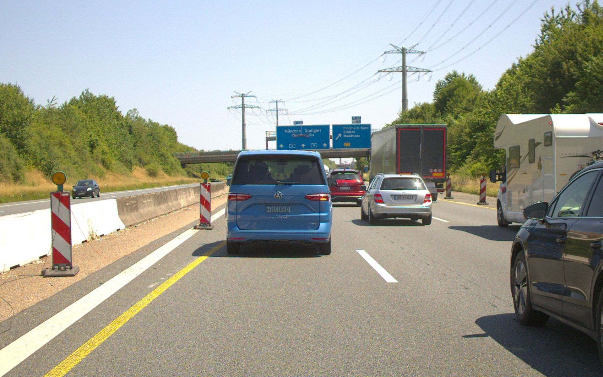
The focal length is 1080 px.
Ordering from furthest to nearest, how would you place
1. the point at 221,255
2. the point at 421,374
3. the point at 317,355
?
1. the point at 221,255
2. the point at 317,355
3. the point at 421,374

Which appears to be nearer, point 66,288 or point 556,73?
point 66,288

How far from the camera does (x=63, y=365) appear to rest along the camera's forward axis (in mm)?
8350

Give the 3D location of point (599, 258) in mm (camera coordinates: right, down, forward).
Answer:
(2255, 554, 8095)

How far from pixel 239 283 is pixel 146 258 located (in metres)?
4.13

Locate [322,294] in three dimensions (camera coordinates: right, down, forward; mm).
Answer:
(280, 1332, 13168)

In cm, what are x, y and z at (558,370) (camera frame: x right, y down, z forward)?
(197, 140, 817)

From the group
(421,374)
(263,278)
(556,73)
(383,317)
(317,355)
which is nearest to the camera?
(421,374)

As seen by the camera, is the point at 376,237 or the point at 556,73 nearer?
the point at 376,237

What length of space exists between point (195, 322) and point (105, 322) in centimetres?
89

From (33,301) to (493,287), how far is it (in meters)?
5.88

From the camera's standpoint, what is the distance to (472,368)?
8.32 metres

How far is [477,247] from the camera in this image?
21.0m

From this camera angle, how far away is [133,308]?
38.7 feet

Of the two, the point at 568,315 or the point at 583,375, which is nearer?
the point at 583,375

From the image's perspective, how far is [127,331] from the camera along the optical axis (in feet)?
33.2

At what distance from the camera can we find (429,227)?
28098 millimetres

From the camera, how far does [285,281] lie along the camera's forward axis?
14.6 meters

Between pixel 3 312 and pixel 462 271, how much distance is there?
7.30 meters

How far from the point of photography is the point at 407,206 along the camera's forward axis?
96.1ft

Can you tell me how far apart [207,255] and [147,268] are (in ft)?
9.23

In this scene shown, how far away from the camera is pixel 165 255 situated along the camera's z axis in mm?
18896

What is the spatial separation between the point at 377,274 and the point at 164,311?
4.80 metres
